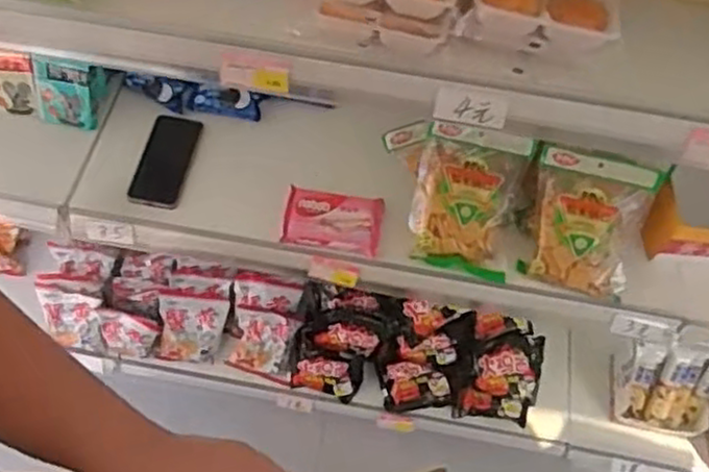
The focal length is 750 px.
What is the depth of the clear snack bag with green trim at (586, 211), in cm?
103.5
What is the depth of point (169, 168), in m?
1.117
